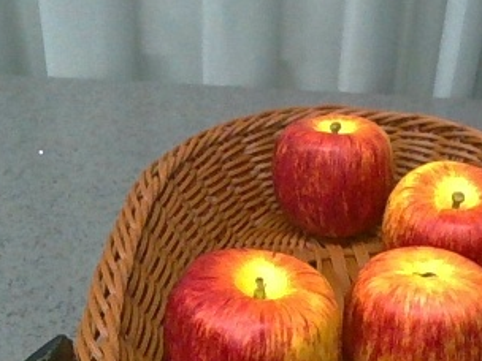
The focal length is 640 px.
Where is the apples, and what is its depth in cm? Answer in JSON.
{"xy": [254, 341], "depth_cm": 21.6}
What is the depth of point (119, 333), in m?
0.232
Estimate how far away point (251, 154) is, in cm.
39.9
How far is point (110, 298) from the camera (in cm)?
24.5
